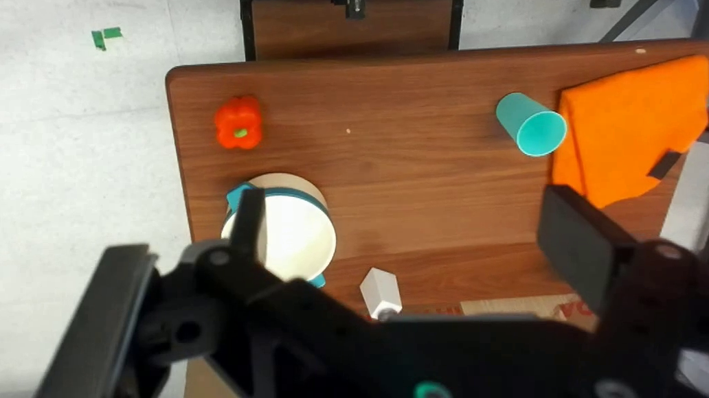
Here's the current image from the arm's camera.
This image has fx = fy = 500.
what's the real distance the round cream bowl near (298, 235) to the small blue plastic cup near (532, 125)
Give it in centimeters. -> ~27.8 cm
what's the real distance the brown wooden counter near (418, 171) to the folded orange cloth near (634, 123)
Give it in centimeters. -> ~26.3 cm
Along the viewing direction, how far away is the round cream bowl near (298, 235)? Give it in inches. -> I'd say 22.7 in.
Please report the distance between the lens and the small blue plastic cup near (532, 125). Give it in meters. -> It's 0.516 m away.
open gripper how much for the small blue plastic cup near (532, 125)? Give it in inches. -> Somewhere near 1.9 in.
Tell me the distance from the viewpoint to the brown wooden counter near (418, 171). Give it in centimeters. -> About 61.0 cm from the camera.
